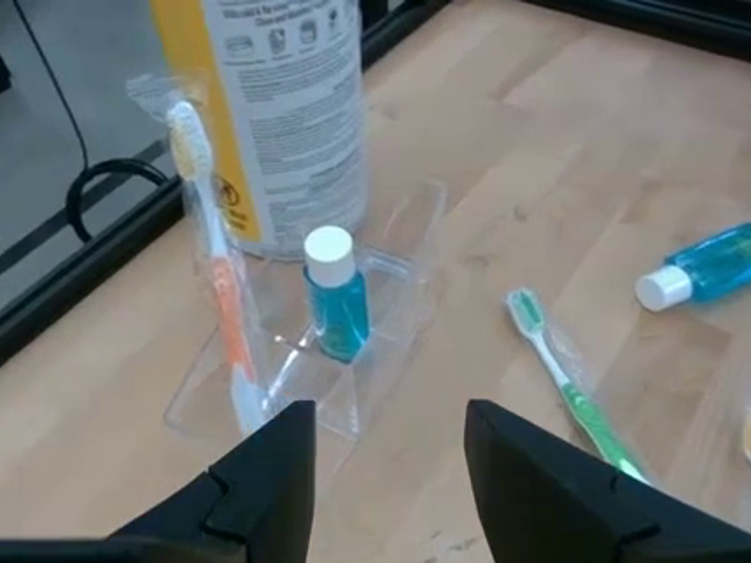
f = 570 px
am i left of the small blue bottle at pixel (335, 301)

no

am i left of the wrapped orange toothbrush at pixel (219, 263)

no

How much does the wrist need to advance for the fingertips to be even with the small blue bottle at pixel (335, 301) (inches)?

Around 6.9 inches forward.

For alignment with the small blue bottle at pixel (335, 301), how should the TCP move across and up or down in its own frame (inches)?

The gripper should go 0.4 inches left and 1.3 inches down.

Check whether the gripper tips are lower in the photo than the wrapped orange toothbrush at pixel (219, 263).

Yes.

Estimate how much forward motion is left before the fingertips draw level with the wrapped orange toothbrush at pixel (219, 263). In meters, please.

Something like 0.142 meters.

